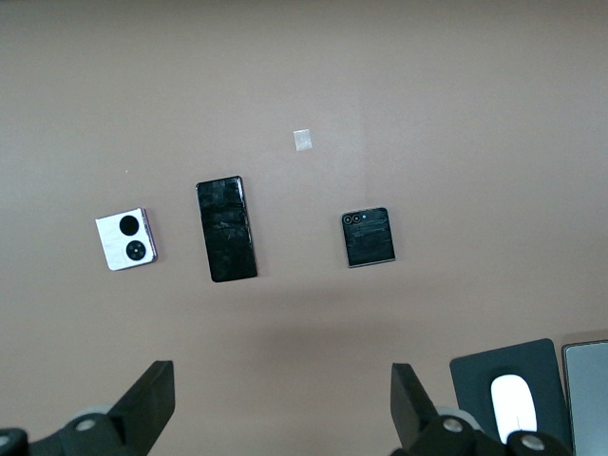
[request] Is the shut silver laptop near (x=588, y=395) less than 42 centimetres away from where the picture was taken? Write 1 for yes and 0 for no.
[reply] 0
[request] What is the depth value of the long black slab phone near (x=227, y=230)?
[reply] around 56.7 centimetres
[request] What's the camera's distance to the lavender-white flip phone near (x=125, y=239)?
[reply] around 56.7 centimetres
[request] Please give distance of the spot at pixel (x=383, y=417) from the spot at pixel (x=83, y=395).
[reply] around 49.2 centimetres
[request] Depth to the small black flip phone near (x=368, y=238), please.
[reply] around 55.7 centimetres
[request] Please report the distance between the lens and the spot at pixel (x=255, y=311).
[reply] around 58.0 centimetres
